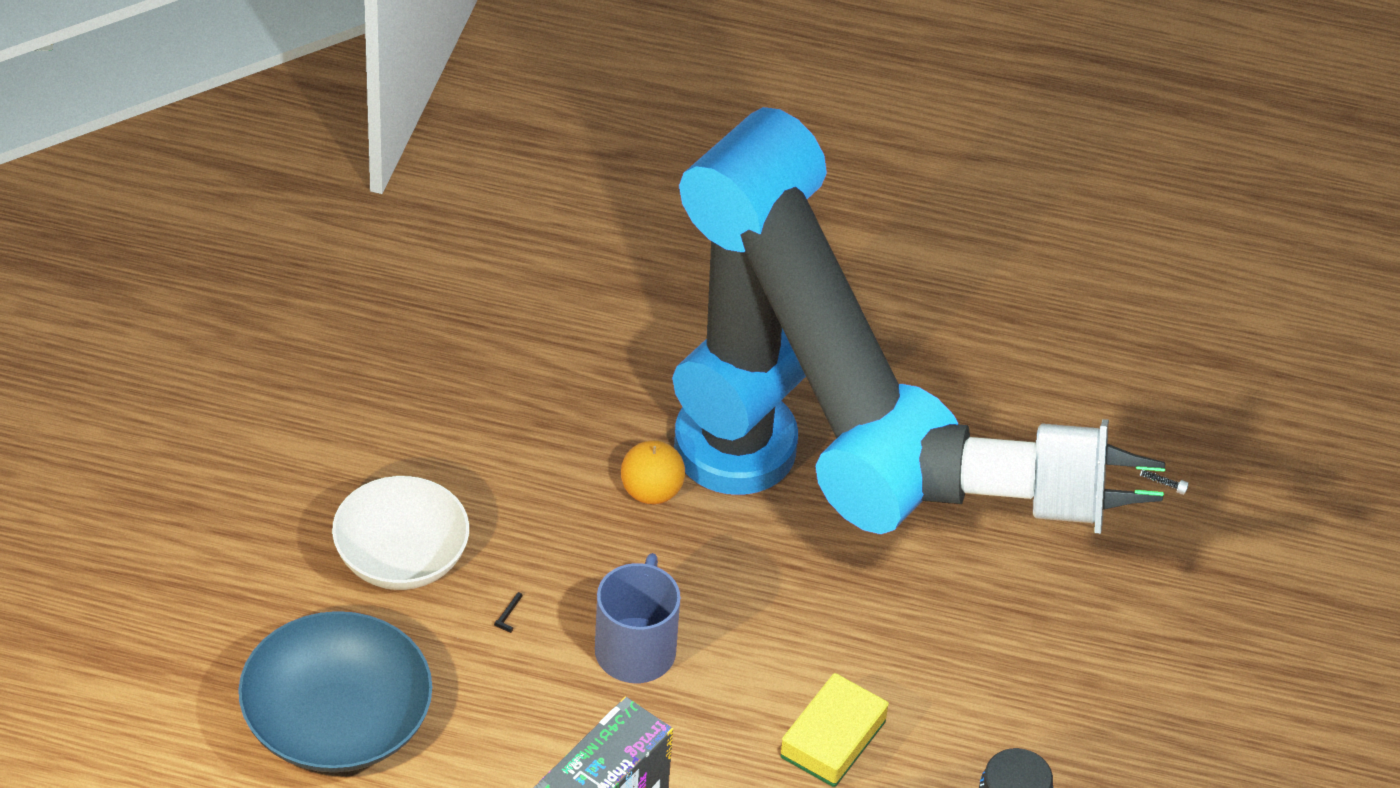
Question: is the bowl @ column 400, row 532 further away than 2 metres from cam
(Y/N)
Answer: Y

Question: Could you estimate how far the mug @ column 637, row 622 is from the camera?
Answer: 3.52 metres

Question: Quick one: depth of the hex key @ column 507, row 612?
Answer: 3.52 metres

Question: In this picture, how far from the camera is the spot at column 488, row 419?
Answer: 3.69 metres

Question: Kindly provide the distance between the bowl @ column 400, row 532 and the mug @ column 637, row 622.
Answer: 0.27 metres

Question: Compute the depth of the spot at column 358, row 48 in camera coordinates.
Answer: 4.05 metres

